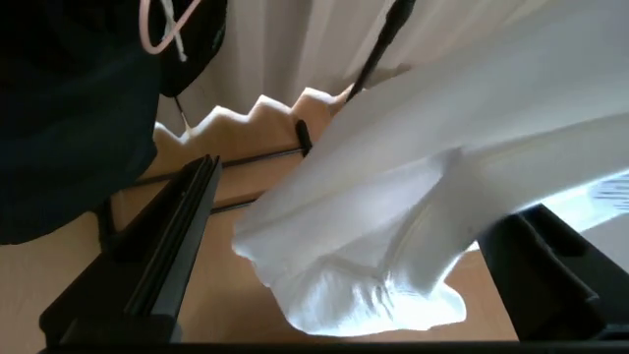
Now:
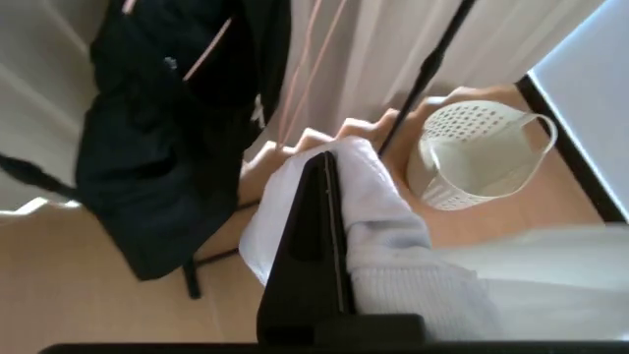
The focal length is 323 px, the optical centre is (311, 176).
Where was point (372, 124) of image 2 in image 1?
[333, 97]
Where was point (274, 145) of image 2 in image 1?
[224, 111]
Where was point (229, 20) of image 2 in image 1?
out of view
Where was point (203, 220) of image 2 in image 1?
[92, 172]
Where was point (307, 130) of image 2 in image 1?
[261, 97]
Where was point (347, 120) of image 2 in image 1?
[306, 90]
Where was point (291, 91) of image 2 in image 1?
[241, 44]
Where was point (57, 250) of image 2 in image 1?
out of view
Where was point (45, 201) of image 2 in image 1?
out of view
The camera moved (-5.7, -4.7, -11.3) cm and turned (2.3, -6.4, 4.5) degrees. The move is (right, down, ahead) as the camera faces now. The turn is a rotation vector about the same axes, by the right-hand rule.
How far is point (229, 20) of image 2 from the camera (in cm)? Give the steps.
Same point in image 1: out of view, so can't triangulate
Depth by eye ≈ 42.1 cm
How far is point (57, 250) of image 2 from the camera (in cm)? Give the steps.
Same point in image 1: out of view, so can't triangulate
Depth by eye ≈ 124.5 cm
